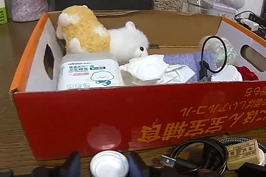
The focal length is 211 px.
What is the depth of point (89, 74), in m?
0.198
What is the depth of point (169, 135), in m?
0.172
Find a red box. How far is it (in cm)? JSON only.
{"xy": [163, 120], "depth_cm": 15.6}
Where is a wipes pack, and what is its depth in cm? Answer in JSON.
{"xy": [88, 71], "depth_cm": 20.1}
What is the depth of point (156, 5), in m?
0.534
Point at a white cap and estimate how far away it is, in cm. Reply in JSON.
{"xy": [108, 168], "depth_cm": 15.1}
